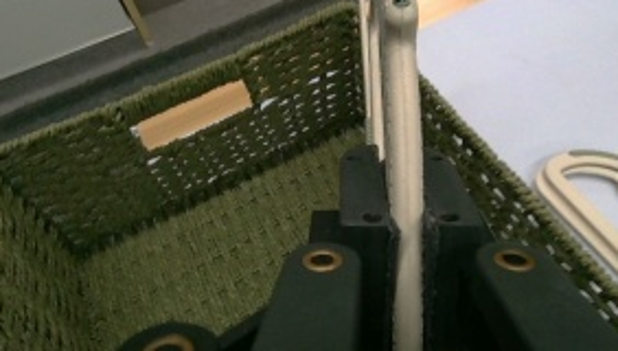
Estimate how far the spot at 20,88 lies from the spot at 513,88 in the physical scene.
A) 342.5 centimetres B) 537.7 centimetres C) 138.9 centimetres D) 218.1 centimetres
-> C)
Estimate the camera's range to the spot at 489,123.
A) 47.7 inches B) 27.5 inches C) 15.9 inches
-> C)
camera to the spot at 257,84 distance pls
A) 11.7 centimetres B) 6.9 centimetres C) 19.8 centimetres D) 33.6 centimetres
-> D)
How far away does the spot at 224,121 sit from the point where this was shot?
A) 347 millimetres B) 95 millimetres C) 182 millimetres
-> A)
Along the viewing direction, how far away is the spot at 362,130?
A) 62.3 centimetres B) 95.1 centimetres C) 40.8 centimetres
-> C)
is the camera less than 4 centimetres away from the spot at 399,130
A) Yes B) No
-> B)
